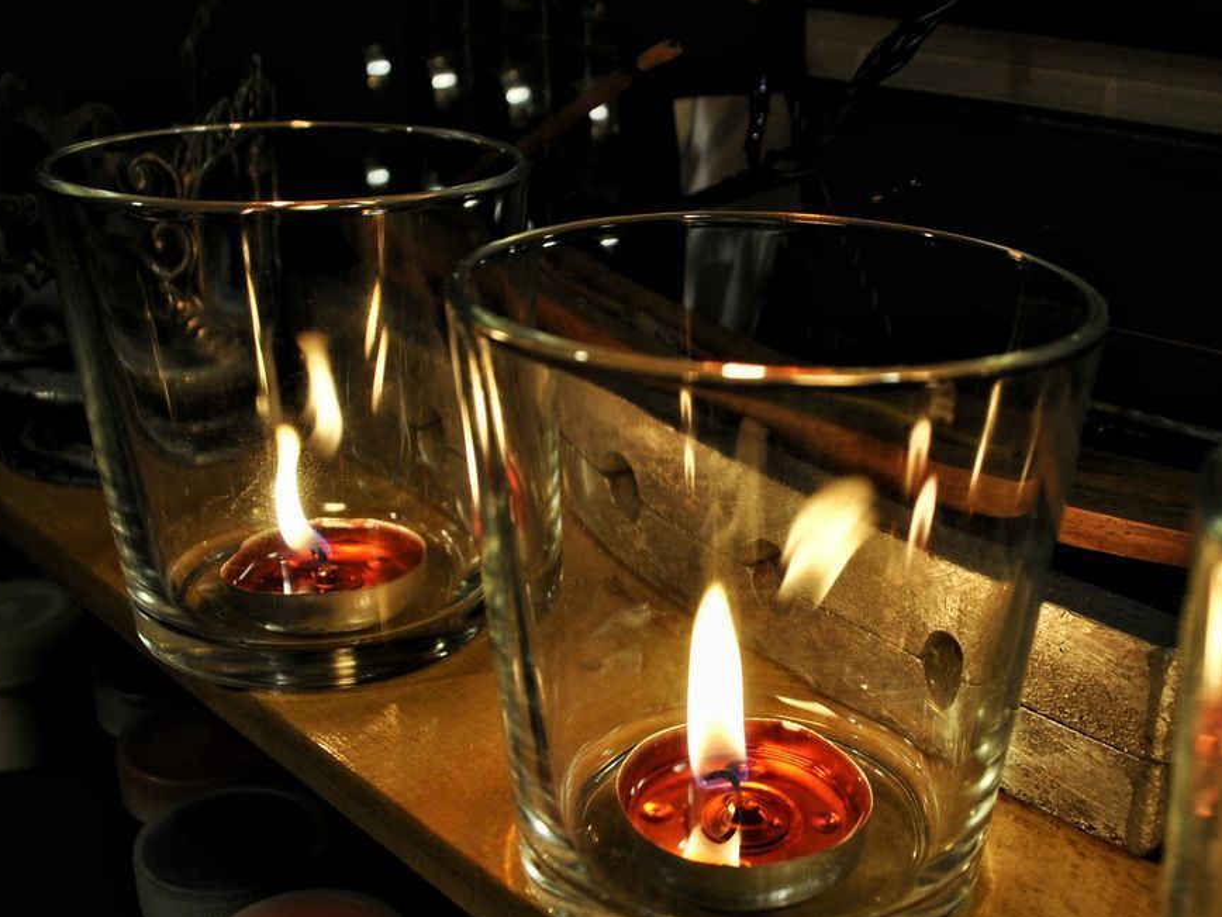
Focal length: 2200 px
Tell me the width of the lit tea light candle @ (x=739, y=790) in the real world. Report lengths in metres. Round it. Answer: 0.04 m
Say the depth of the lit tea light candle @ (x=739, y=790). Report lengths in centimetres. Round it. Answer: 31 cm
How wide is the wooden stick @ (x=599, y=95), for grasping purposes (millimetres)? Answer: 5 mm
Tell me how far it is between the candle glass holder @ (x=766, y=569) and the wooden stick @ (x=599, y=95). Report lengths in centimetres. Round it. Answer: 14 cm
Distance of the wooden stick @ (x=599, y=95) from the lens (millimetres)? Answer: 412 mm
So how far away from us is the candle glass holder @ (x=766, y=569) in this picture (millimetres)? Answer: 314 mm
